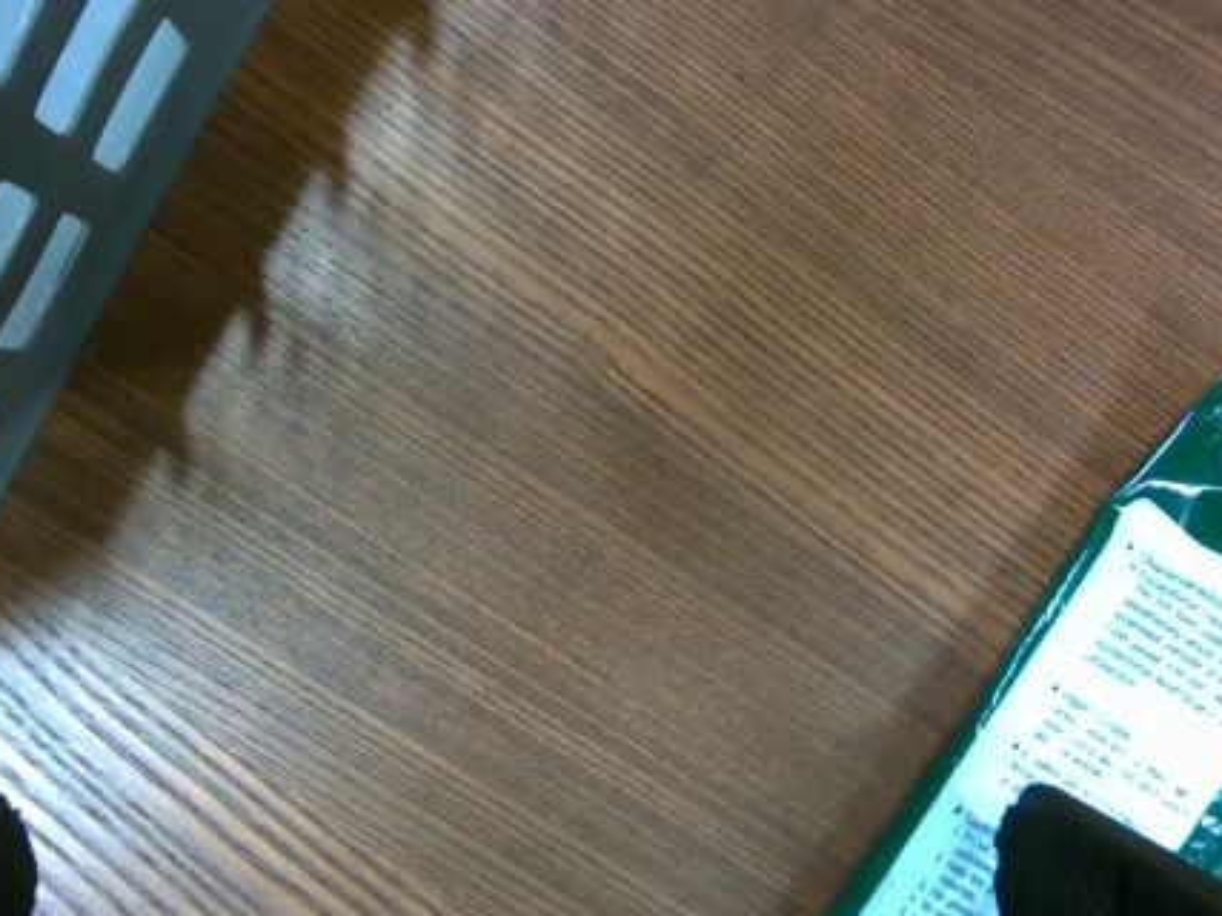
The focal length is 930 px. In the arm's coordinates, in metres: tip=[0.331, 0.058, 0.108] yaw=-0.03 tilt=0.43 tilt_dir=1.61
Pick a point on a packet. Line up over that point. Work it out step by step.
Packet: at (1206, 697)
Going straight down, the gripper lands at: (533, 649)
Gap right in the image ≈ 0.143 m
Gap up in the image ≈ -0.007 m
Image right, in the arm's axes = (cos(yaw), sin(yaw)) = (cos(-0.03), sin(-0.03)) = (1.000, -0.030)
Image up, in the arm's axes = (-sin(yaw), cos(yaw)) = (0.030, 1.000)
Move = gap right × image right + gap up × image up = 0.143 × (1.000, -0.030) + (-0.007) × (0.030, 1.000) = (0.143, -0.011) m
Goal = tip + move = (0.331, 0.058) + (0.143, -0.011) = (0.474, 0.047) m
Length of the move = √(0.143² + (-0.011)²) = 0.143 m
Lined up before moving (within 0.02 m)? 0.143 ≥ 0.02, so no
